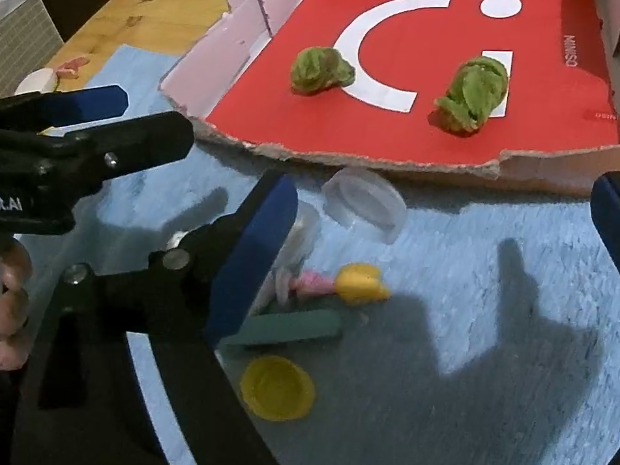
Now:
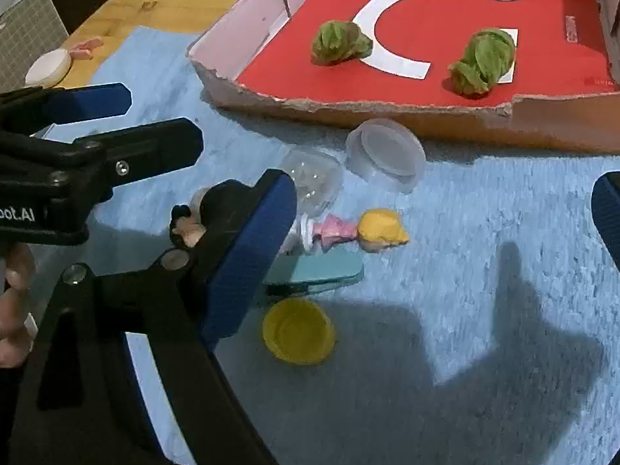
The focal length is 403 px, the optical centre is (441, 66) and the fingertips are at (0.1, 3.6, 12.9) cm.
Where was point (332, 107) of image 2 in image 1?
[303, 157]
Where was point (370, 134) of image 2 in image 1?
[346, 184]
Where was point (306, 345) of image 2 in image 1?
[285, 402]
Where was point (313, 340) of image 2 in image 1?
[292, 398]
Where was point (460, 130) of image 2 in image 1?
[444, 178]
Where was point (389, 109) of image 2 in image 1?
[363, 164]
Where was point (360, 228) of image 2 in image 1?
[337, 285]
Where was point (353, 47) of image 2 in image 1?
[332, 76]
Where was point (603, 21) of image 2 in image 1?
[605, 39]
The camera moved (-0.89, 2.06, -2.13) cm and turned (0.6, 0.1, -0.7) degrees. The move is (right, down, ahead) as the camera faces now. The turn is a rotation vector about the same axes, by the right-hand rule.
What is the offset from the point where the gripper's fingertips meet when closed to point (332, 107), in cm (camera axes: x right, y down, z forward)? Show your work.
Same point in image 1: (303, 157)
Lens distortion: too large to triangulate
Estimated depth ≈ 18.6 cm
Right of the camera ≈ -5.2 cm
Down from the camera ≈ 1.9 cm
From the fingertips = (right, down, depth) - fingertips = (-5.2, 1.9, 18.6) - (0.1, 3.6, 12.9) = (-5.3, -1.7, 5.7) cm
Between the fingers? no
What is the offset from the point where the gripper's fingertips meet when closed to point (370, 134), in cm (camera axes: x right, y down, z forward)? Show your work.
Same point in image 1: (346, 184)
Lens distortion: too large to triangulate
Estimated depth ≈ 19.2 cm
Right of the camera = (x - centre x) · depth / focal length = (370 - 441) · 19.2 / 403 = -3.4 cm
Down from the camera = (y - centre y) · depth / focal length = (134 - 66) · 19.2 / 403 = 3.2 cm
From the fingertips = (right, down, depth) - fingertips = (-3.4, 3.2, 19.2) - (0.1, 3.6, 12.9) = (-3.5, -0.4, 6.3) cm
Between the fingers? no
